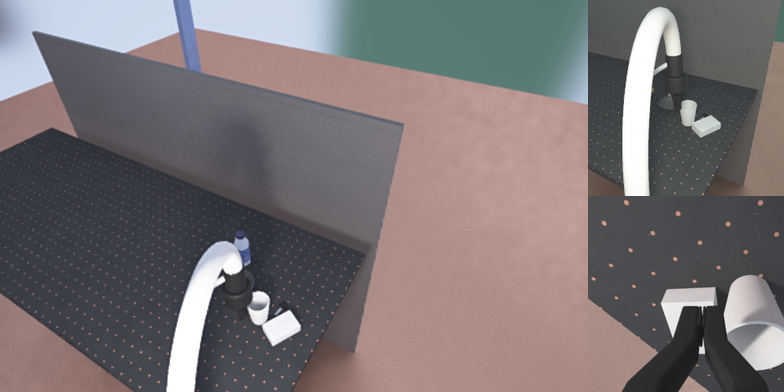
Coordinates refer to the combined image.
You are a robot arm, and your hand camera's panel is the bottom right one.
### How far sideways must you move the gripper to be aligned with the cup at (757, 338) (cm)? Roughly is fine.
Right by 5 cm

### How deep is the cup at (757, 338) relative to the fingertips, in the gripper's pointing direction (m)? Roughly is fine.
About 0.06 m

